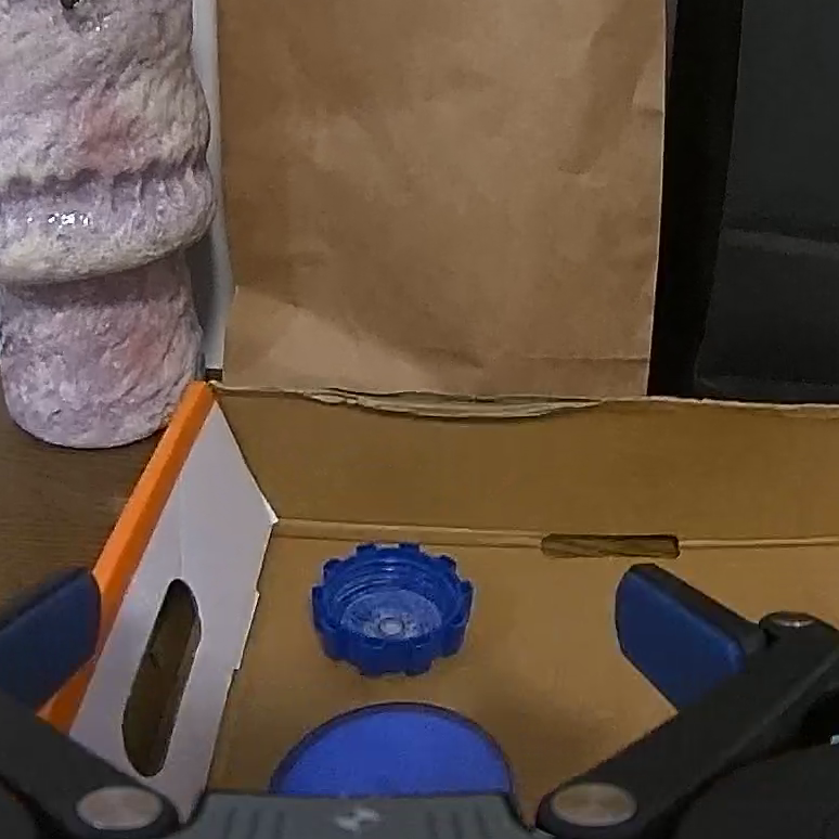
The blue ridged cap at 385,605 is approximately 5.2 cm in width.
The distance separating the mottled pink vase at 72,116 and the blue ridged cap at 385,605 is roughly 22.2 cm.
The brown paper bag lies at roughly 32.5 cm from the camera.
